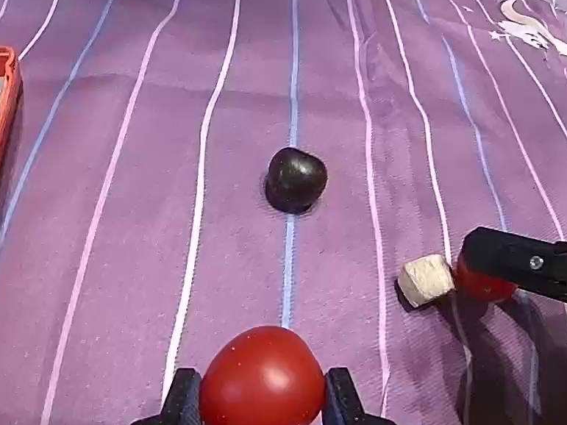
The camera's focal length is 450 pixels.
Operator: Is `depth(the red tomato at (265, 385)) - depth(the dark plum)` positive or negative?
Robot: Negative.
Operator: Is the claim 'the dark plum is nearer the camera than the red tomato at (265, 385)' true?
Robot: No.
